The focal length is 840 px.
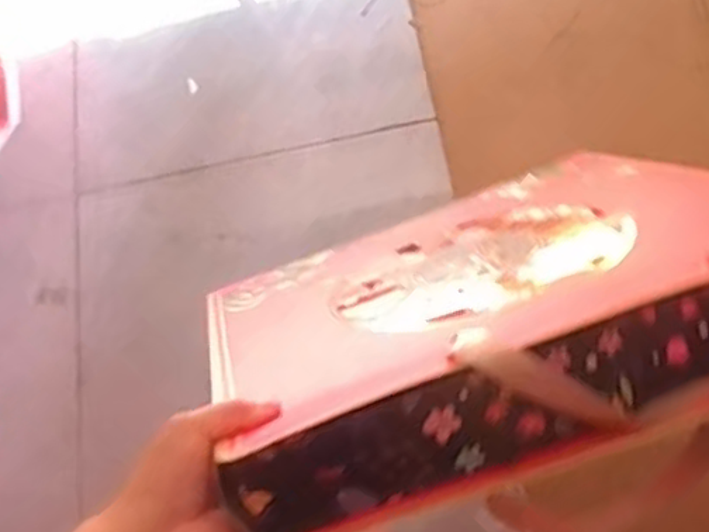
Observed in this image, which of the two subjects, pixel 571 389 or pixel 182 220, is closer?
pixel 571 389

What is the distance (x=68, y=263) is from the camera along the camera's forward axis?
1.314 meters

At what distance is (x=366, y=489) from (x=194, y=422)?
98 millimetres

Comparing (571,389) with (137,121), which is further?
(137,121)

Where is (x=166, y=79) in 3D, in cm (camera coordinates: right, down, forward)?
(-30.0, -29.9, 135.4)

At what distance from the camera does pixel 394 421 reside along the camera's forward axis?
1.469 feet

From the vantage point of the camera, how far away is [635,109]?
1145 mm

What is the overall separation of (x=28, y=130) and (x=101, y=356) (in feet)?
1.351

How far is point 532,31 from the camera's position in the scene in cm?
122.4

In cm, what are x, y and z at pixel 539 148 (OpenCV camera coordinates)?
(26.1, -16.6, 117.2)

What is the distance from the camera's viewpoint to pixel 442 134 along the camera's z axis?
1.213 meters

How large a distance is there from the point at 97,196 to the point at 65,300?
0.556 feet

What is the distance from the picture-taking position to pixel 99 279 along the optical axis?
1.291 metres

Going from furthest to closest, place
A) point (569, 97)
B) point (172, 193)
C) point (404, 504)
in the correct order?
point (172, 193)
point (569, 97)
point (404, 504)

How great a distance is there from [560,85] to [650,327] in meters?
0.789

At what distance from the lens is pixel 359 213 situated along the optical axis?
1.190 meters

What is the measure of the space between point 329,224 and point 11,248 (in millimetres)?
518

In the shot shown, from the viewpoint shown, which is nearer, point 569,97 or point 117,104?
point 569,97

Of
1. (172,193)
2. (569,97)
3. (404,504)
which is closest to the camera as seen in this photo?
(404,504)

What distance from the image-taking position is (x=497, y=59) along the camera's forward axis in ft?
4.027

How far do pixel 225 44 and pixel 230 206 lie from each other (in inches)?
11.14

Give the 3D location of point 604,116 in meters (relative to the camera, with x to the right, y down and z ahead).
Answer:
(0.349, -0.209, 1.154)

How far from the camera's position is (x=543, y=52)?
121.1 cm
